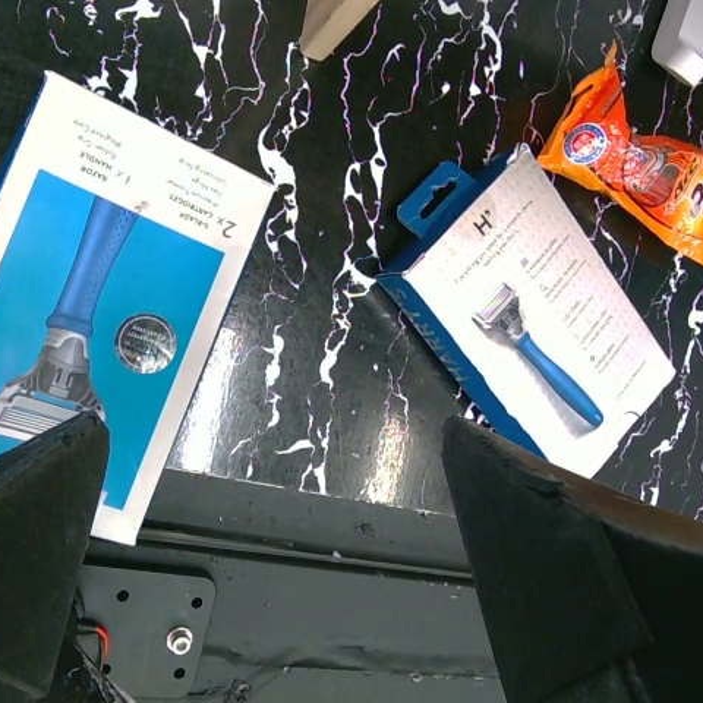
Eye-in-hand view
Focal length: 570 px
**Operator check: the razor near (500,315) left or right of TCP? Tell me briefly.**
Should be right.

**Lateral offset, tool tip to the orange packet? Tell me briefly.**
About 270 mm to the right, I think.

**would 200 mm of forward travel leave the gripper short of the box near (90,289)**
No.

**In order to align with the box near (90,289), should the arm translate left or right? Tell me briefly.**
It's left for the box near (90,289).

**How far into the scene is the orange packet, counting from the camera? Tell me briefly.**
Roughly 379 mm from the viewpoint.

